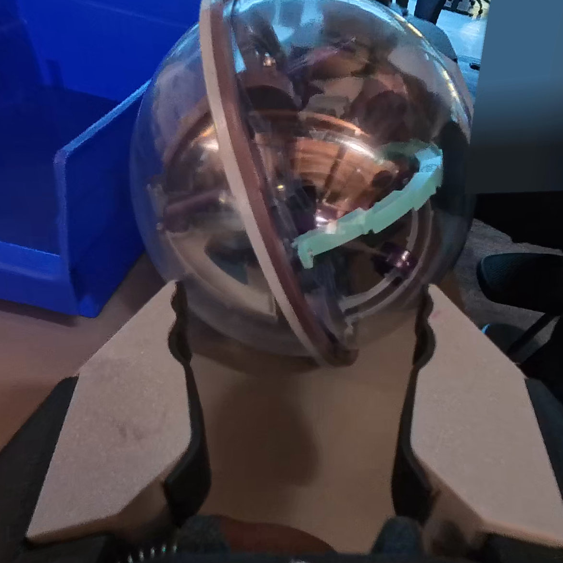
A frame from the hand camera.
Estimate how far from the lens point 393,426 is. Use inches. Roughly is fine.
around 8in

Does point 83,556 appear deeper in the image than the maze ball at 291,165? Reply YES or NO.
NO

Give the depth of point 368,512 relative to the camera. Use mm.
around 166mm

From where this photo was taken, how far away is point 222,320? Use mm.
around 138mm

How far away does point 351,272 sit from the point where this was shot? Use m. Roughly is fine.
around 0.12m

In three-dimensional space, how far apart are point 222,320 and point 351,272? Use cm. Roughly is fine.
around 5cm

